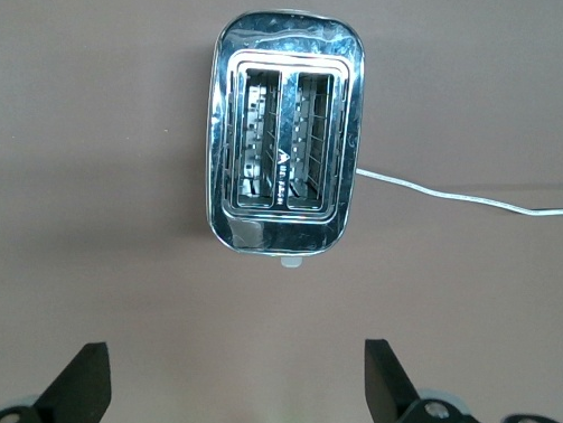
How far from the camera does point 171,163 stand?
0.601 m

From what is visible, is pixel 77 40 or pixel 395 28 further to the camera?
pixel 395 28

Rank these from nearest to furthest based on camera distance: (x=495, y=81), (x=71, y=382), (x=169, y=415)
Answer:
(x=71, y=382) < (x=495, y=81) < (x=169, y=415)

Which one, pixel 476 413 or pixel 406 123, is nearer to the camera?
pixel 406 123

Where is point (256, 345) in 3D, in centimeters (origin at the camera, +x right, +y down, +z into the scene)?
(-3.9, 20.8, 68.5)

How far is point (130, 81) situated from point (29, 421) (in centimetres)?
53.5

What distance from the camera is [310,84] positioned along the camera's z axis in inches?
17.08

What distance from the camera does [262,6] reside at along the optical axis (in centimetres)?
56.1

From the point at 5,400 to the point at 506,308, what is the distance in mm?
802

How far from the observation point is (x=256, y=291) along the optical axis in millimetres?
662

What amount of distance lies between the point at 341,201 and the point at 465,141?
285 mm

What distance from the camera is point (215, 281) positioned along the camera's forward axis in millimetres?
651

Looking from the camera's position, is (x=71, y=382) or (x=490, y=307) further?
(x=490, y=307)

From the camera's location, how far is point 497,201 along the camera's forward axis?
66.3 cm

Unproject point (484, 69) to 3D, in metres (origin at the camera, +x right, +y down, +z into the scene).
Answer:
(0.286, -0.201, 0.611)

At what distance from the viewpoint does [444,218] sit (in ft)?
2.170

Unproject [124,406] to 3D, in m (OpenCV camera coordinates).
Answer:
(-0.249, 0.309, 0.689)

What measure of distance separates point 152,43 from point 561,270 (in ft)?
2.317

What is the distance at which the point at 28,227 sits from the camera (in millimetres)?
603

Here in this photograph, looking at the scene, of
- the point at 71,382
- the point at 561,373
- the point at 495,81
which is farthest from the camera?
the point at 561,373

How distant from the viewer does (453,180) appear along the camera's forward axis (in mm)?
648

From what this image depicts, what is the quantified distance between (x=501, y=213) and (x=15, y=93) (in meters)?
0.719

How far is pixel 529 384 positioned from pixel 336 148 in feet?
1.950
